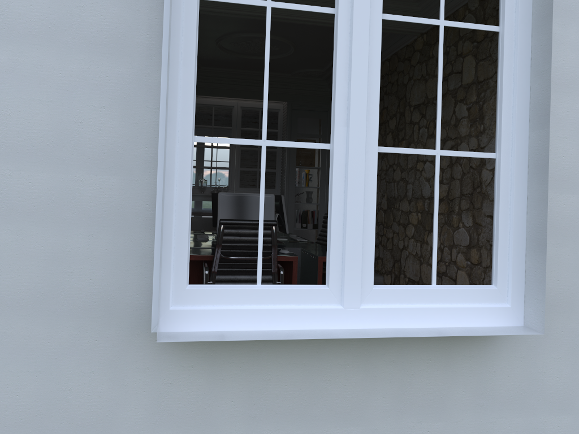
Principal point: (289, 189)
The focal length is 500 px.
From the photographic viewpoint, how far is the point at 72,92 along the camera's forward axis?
191cm

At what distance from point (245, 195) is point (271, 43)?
2397mm

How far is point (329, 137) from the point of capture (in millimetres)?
7792

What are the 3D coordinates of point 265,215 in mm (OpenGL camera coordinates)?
(-206, -223, -4286)

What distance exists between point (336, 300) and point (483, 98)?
7.81 feet

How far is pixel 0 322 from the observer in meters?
1.86

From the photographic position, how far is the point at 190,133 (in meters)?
1.88

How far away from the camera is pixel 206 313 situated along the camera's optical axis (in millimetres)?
1869

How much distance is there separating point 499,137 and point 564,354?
3.50ft

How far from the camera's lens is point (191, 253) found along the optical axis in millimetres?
3877

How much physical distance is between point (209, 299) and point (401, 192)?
11.5 feet

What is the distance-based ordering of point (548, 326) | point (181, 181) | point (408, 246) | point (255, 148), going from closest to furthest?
point (181, 181)
point (548, 326)
point (408, 246)
point (255, 148)

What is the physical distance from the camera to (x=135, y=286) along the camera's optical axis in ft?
6.40

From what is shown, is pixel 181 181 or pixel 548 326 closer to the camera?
pixel 181 181

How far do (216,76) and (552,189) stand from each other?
19.1 ft

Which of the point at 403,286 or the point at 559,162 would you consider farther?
the point at 559,162

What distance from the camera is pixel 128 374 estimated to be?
1.94 meters

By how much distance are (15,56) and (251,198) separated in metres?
2.58

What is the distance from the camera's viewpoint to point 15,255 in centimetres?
187

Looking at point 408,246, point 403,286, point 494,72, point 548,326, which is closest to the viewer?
point 403,286

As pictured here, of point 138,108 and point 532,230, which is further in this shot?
point 532,230

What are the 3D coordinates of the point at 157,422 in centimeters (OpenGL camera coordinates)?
(-52, -92, -196)

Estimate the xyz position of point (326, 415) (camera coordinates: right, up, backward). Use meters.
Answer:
(0.15, -0.95, -2.09)
